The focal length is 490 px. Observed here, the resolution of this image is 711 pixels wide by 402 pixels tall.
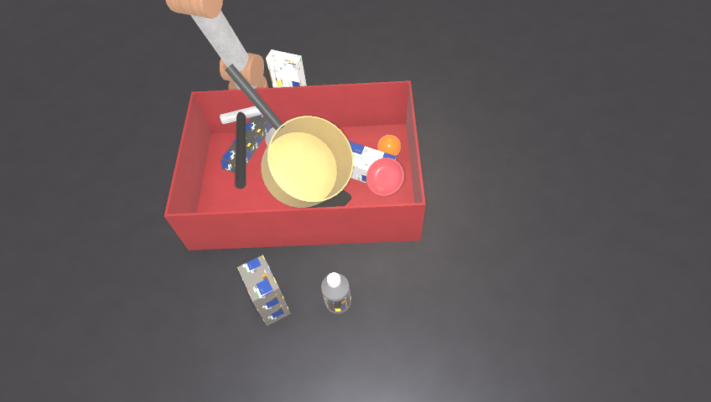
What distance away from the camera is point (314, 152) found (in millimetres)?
1236

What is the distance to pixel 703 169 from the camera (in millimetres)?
1336

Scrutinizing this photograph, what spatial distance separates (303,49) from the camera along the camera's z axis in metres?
1.677

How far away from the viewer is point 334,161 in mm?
1250

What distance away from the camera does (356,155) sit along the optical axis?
1.254 metres

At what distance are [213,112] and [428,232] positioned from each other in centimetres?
69.9

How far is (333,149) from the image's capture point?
1235 millimetres

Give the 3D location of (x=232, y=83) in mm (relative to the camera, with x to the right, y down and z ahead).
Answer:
(-388, -372, 1554)

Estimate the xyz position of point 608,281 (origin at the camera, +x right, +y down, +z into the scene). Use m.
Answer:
(0.604, 0.193, 1.174)

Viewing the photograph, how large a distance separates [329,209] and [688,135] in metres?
1.067

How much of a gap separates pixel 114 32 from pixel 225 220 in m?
1.067

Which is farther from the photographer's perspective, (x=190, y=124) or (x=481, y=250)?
(x=190, y=124)

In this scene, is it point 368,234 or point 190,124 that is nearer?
point 368,234

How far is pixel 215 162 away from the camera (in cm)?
142.3

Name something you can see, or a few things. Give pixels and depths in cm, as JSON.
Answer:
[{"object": "bowl", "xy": [385, 176], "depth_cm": 122.6}, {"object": "hammer", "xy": [240, 140], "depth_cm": 123.2}, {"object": "pot", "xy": [301, 155], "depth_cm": 122.3}, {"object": "box", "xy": [285, 69], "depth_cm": 141.1}]

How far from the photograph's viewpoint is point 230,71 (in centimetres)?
105.5

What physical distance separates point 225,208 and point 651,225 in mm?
1110

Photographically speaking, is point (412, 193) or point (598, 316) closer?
point (598, 316)
